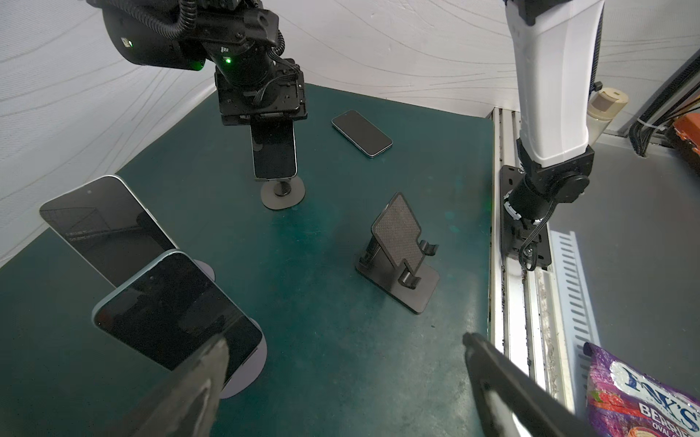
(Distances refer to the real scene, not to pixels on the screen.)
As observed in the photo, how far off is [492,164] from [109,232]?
61.5 cm

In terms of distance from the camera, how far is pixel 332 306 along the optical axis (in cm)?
34.6

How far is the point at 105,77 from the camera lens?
0.451 metres

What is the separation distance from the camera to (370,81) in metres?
0.682

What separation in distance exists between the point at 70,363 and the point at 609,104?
35.47 inches

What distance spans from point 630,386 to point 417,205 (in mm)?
319

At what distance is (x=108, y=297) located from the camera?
6.95 inches

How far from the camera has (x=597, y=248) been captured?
1.298ft

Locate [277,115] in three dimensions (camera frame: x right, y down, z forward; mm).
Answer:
(-88, -114, 316)

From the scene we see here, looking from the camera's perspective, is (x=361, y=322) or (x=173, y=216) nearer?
(x=361, y=322)

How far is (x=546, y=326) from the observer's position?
0.331 meters

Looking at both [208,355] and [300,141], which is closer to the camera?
[208,355]

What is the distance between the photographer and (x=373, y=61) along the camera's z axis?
64.2 cm

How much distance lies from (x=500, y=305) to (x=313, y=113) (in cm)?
52.5

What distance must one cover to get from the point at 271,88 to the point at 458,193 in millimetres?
361

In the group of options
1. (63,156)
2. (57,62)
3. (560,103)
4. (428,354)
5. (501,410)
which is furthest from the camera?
(63,156)

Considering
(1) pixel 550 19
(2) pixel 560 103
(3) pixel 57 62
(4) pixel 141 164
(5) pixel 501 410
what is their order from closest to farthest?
(5) pixel 501 410 < (1) pixel 550 19 < (2) pixel 560 103 < (3) pixel 57 62 < (4) pixel 141 164

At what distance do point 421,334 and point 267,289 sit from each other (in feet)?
0.732

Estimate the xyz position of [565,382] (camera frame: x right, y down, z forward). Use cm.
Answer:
(26.4, 19.4, 29.4)

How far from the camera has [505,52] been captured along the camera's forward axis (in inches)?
20.92

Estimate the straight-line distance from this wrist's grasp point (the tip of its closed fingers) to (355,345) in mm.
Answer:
252

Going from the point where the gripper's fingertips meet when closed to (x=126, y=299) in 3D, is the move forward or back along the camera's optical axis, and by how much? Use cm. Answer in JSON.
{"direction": "forward", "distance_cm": 8.7}

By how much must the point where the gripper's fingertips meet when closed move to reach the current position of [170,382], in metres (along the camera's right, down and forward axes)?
(-0.050, -0.005, -0.026)

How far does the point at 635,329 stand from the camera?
1.076 feet

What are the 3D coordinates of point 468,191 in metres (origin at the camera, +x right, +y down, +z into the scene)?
(0.232, -0.034, 0.466)

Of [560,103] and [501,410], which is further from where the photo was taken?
[560,103]

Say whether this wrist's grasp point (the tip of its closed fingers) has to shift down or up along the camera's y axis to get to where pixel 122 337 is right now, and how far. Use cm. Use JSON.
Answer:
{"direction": "down", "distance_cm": 4.0}
